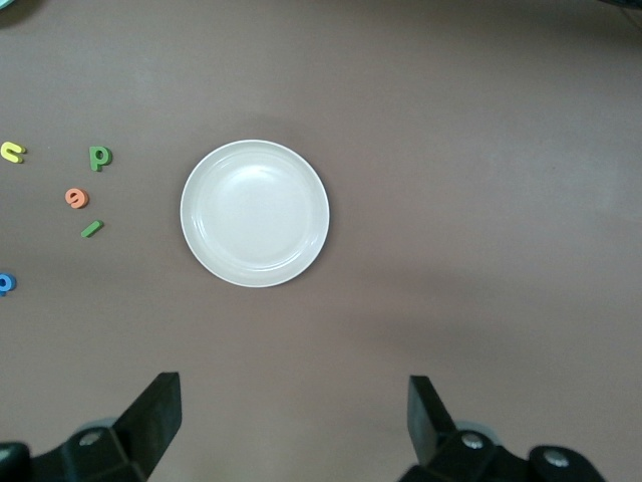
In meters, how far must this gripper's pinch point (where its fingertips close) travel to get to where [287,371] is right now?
0.448

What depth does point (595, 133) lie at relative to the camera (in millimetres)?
540

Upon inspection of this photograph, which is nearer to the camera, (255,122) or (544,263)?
(255,122)

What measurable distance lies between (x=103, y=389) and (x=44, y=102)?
416 millimetres

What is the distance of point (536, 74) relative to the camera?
52.3cm

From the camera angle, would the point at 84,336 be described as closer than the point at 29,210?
No

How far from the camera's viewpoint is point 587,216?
562 mm

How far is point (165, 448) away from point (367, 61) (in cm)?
50.3

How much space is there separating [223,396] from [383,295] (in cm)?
29.0

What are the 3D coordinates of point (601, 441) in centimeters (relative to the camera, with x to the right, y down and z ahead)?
(45.5, 32.5, 63.0)

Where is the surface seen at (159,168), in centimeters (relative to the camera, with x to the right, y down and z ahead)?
(-22.3, -10.2, 52.8)

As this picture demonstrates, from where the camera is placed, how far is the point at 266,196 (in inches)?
21.00

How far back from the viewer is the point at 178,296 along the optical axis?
56.3cm

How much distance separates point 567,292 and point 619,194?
0.160 metres

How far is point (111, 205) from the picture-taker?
0.535 m

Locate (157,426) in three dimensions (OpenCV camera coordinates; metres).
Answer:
(-0.055, 0.061, 0.129)

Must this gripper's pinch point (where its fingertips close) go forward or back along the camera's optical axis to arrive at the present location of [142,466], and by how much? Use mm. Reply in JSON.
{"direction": "back", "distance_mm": 45}

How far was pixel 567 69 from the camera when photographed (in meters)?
0.523

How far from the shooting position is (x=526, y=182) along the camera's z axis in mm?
549

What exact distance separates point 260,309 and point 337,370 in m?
0.150

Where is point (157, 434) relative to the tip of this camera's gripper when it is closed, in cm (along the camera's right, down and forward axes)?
(-4.5, 0.4, -3.5)

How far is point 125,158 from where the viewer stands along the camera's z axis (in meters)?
0.524

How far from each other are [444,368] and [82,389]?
1.817 ft

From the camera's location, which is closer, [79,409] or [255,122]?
[255,122]

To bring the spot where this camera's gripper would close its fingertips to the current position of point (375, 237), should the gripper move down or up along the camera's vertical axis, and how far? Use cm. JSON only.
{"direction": "up", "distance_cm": 6.7}
